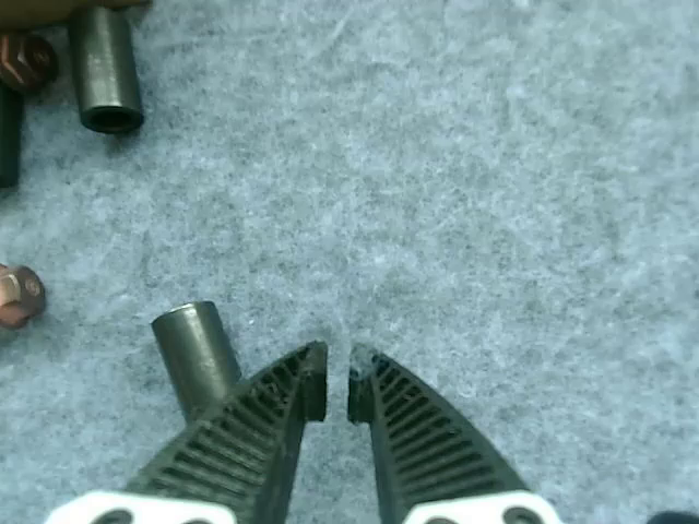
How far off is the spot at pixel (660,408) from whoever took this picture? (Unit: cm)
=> It's 12.8 cm away.
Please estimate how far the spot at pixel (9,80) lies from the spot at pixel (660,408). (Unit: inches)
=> Just about 8.5 in.
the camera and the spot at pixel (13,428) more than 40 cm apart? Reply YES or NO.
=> NO
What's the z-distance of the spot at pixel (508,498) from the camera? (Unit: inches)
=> About 3.0 in from the camera.
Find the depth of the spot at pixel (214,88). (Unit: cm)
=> I'd say 15.9 cm.
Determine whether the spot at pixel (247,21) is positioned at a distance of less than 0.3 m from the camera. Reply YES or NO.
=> YES
